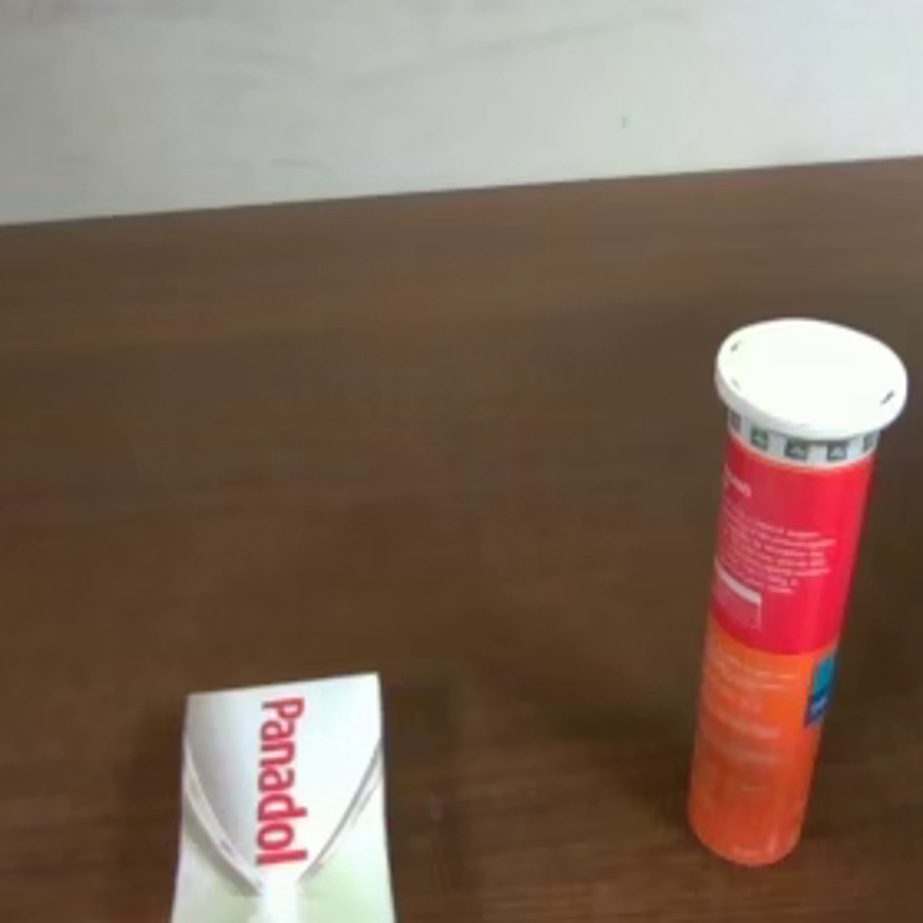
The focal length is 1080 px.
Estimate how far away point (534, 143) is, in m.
0.618
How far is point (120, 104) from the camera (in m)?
0.591
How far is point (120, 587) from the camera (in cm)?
35.6
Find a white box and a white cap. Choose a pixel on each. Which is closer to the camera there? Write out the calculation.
White box: pixel (279, 742), depth ≈ 26.2 cm
White cap: pixel (815, 382), depth ≈ 19.9 cm
Comparison: 19.9 < 26.2
Closer to the camera: white cap
